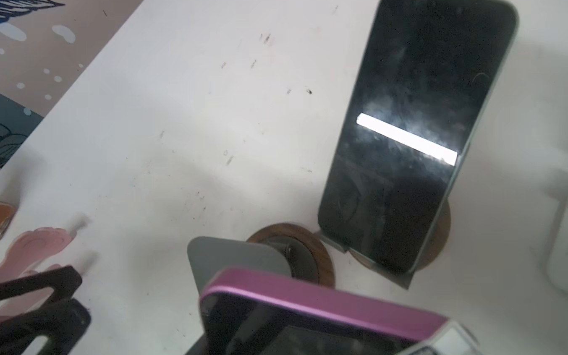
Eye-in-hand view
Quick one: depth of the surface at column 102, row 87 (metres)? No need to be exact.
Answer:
0.42
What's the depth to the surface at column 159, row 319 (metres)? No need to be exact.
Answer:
0.27
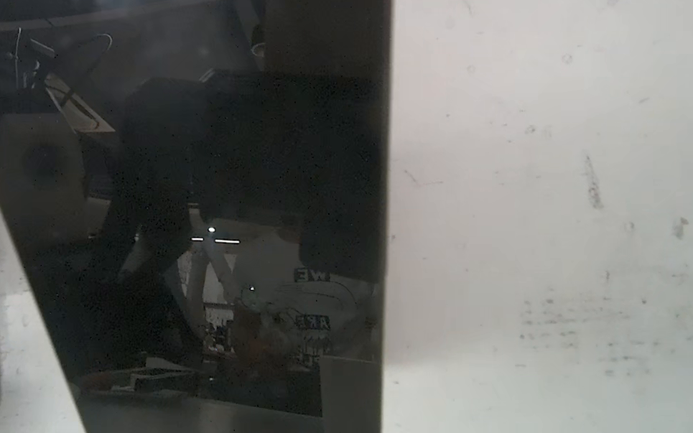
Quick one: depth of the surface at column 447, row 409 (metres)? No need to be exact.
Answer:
0.20
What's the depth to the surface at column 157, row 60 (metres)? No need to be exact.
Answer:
0.07
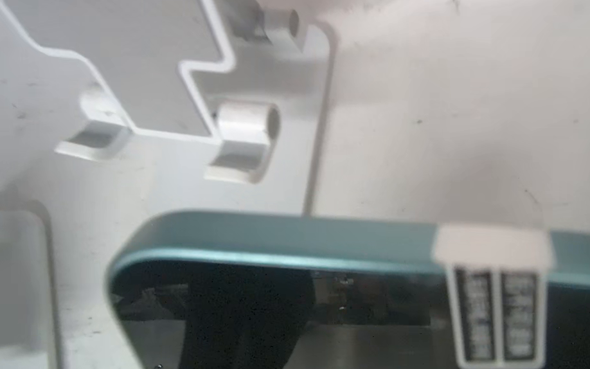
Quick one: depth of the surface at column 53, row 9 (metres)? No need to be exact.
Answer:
0.12
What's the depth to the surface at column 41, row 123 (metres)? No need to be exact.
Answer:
0.23
